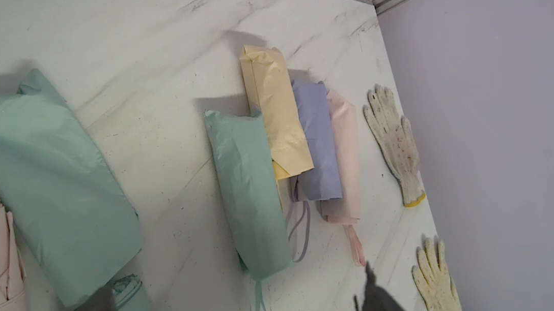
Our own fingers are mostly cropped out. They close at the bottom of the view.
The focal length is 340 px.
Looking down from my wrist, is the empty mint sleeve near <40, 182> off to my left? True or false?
true

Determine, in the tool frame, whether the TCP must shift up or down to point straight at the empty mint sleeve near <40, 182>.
down

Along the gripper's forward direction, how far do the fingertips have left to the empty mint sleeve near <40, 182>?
16.2cm

